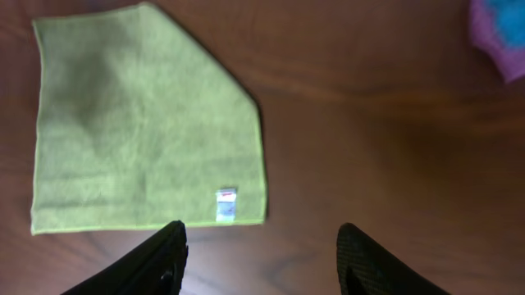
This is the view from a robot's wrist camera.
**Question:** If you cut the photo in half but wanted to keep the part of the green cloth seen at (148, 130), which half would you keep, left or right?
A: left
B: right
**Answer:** A

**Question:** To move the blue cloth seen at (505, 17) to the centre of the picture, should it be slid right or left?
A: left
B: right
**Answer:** A

